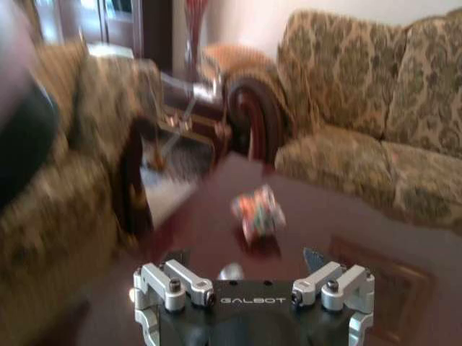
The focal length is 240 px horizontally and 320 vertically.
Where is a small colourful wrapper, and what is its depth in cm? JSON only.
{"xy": [258, 211], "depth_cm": 48.5}
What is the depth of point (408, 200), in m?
0.971
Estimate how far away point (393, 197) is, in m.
1.000
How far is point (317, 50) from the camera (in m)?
1.534
